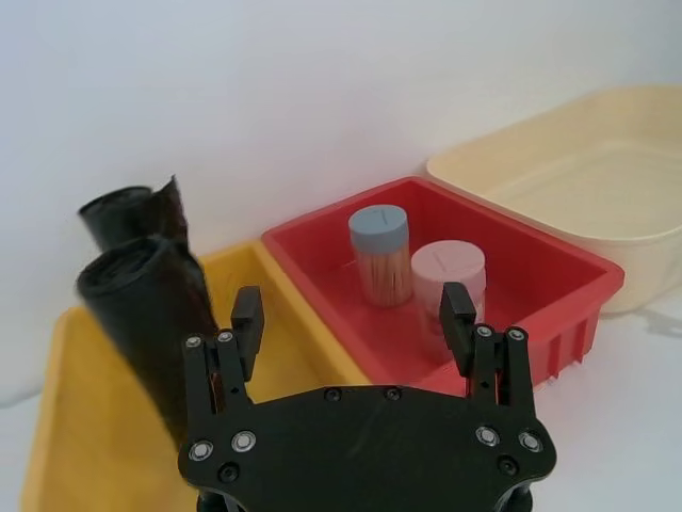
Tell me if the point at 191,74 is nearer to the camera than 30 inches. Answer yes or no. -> Yes
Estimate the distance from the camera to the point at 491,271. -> Roughly 14.4 inches.
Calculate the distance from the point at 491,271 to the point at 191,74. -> Roughly 11.8 inches in a straight line.
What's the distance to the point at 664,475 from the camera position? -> Around 9.1 inches.
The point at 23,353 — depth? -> It's 14.2 inches away.
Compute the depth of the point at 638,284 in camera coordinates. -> Depth: 12.0 inches.
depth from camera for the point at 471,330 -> Around 6.1 inches.
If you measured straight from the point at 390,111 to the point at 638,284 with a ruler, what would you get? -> Roughly 10.8 inches in a straight line.
